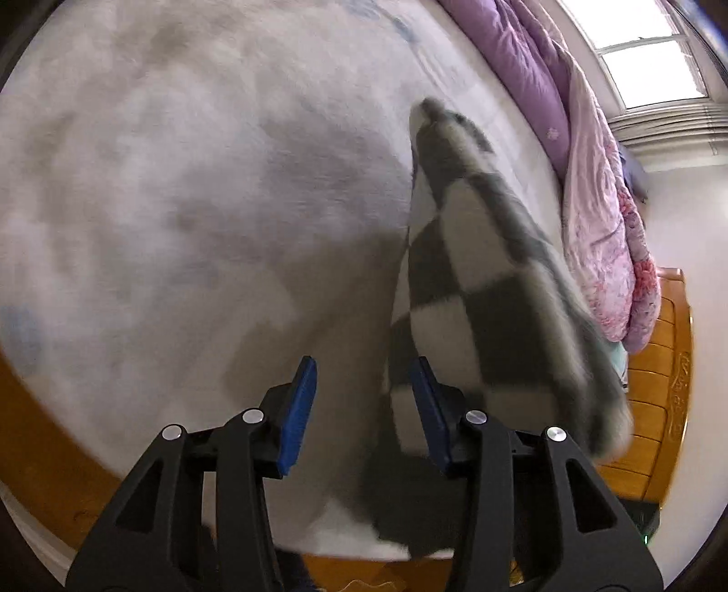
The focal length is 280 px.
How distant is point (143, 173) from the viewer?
140 mm

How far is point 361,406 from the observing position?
0.765 ft

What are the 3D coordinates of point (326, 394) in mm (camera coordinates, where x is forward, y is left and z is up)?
(216, 31, -82)

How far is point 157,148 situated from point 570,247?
813 mm

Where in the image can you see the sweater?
(478,292)

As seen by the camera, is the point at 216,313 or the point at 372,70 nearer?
the point at 216,313

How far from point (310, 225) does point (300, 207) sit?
0.055 feet

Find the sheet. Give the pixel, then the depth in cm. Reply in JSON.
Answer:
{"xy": [182, 182], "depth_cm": 15.9}

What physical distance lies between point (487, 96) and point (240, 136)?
50.4 centimetres

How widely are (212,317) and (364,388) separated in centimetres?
14.1

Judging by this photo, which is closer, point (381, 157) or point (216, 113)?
point (216, 113)

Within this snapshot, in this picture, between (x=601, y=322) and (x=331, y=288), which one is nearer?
(x=331, y=288)

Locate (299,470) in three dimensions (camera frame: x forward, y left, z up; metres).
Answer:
(0.195, 0.056, -0.149)

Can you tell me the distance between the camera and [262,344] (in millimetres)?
192

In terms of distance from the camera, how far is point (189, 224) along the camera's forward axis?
0.164 metres

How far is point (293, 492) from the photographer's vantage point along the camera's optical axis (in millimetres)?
189

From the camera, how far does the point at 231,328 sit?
180mm

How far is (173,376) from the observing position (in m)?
0.154

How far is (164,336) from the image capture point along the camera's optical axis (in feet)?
0.501
